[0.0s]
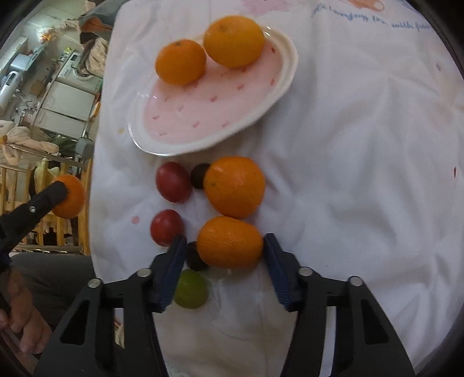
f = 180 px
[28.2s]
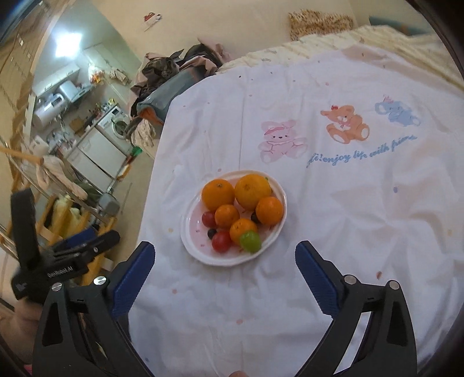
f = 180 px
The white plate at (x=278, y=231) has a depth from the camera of 10 in.
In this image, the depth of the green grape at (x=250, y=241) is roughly 9 in.
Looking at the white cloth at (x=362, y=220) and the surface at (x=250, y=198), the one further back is the surface at (x=250, y=198).
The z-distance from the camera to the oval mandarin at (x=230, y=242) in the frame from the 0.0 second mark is 4 in.
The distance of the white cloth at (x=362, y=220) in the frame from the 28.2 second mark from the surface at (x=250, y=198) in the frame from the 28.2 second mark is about 7 in.
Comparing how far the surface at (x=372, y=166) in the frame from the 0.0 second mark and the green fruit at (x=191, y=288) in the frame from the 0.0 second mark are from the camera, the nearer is the surface at (x=372, y=166) in the frame from the 0.0 second mark.
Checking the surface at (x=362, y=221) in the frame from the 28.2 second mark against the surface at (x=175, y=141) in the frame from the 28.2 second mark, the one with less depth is the surface at (x=362, y=221) in the frame from the 28.2 second mark.
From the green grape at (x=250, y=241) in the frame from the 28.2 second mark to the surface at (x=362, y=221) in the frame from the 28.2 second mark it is 7 in.
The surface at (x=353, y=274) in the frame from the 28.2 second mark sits 6 in from the camera.
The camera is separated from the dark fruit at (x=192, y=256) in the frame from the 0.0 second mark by 5 in.
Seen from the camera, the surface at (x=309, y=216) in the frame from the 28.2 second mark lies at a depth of 10 in.
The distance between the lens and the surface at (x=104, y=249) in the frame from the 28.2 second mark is 6 in.
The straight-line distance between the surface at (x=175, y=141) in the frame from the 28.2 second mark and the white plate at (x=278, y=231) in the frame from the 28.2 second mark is 16 in.
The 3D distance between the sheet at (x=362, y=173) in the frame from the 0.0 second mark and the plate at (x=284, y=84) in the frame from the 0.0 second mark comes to 3 in.
